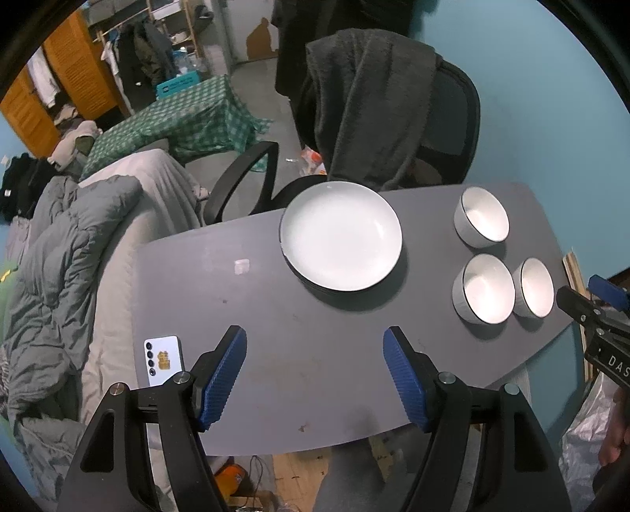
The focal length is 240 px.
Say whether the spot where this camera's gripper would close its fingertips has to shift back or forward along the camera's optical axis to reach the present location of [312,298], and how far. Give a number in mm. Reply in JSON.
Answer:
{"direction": "forward", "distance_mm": 210}

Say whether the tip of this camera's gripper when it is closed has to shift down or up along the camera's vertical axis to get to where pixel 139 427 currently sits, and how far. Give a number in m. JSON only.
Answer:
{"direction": "down", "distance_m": 0.024}

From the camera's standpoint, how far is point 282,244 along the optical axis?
315 millimetres

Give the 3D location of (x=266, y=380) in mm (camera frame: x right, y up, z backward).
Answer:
(-63, -158, -300)

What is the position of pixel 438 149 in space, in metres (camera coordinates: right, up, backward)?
(0.294, 0.270, -0.461)

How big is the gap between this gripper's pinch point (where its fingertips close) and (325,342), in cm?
20.1

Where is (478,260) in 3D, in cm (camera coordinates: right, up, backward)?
(25.8, 0.7, -30.8)

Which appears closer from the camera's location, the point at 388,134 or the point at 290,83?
the point at 388,134

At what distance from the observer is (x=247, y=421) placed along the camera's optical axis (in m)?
0.28

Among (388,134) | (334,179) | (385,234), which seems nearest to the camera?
(385,234)

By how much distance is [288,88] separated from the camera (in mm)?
959

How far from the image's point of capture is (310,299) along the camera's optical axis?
13.35 inches

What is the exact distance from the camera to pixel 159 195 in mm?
814

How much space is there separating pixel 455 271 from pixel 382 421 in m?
0.26

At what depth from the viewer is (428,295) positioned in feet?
1.10

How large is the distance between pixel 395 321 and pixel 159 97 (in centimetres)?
206.0

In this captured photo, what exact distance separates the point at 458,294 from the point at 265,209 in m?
0.53

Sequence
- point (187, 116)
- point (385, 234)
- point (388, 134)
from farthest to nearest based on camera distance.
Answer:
1. point (187, 116)
2. point (388, 134)
3. point (385, 234)

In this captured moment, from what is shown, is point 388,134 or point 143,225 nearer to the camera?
point 388,134

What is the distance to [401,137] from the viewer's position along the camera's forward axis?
0.47m

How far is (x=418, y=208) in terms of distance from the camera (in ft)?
1.28

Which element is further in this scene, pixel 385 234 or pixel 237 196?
pixel 237 196

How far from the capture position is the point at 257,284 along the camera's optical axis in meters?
0.35

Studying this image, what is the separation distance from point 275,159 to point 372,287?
1.519ft

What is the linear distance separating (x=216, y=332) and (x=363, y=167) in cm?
51.3

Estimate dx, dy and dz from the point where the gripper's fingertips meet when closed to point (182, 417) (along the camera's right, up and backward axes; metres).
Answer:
(-0.039, -0.011, 0.076)

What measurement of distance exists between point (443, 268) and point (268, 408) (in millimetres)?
340
